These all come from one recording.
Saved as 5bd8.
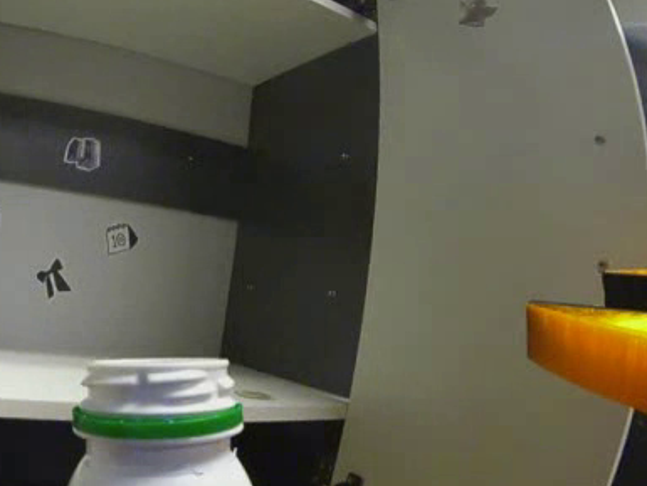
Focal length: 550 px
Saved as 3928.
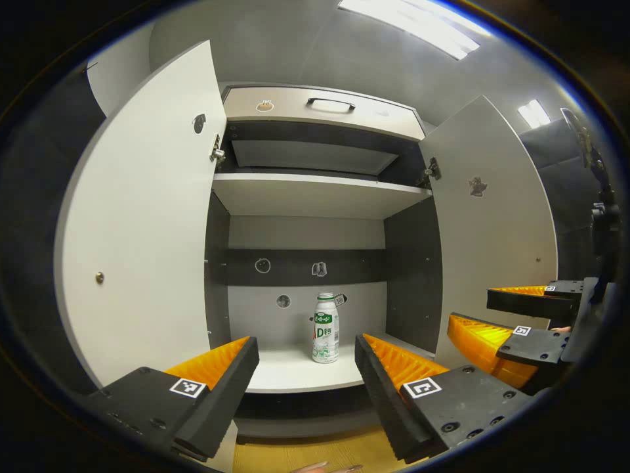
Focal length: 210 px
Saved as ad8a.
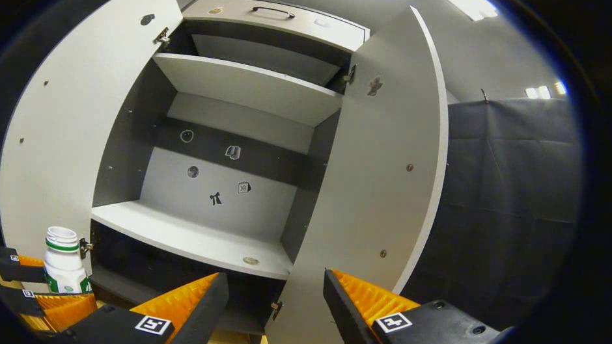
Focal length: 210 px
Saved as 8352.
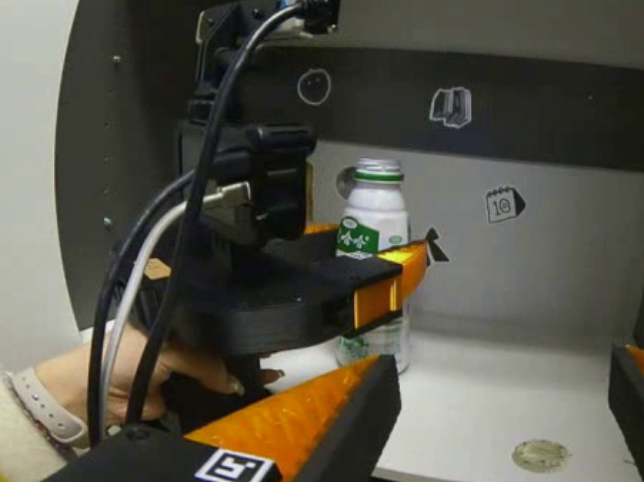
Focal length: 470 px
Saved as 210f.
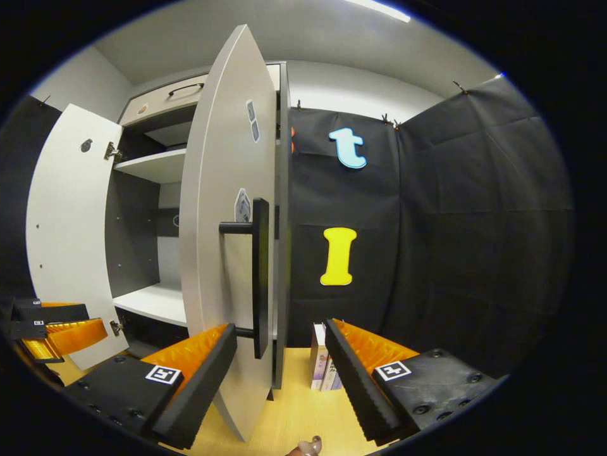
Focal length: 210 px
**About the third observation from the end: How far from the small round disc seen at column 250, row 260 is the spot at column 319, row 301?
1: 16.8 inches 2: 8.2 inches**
2

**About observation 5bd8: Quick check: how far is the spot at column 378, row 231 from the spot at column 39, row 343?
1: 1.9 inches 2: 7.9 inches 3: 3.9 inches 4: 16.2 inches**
4

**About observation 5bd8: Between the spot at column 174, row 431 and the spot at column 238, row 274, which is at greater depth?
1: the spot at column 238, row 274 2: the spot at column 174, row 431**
1

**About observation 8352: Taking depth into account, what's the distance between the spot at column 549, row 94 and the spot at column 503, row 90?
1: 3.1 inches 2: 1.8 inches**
2

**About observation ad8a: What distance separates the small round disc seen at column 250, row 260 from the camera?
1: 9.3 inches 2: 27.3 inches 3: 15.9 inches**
3

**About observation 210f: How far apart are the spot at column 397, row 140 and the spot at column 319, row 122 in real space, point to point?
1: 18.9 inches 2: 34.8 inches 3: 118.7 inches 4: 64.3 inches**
1

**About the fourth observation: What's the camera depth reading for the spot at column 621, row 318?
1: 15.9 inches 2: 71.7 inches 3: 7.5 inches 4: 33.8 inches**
1

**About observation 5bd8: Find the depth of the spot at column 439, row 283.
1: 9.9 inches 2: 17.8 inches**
2

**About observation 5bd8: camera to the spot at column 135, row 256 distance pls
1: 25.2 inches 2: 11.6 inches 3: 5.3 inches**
1

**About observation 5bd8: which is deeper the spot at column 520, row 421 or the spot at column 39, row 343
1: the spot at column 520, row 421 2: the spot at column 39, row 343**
2

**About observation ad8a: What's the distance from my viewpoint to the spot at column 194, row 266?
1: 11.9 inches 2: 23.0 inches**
2

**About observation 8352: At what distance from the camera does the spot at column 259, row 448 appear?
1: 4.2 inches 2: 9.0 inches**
1

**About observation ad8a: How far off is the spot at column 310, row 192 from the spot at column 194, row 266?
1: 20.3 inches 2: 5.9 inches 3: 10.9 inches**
1

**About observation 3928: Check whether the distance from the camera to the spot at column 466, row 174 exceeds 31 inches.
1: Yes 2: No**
2

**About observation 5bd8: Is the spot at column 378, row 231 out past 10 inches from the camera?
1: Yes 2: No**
1

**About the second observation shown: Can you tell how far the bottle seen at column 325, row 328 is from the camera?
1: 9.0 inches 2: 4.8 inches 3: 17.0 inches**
3

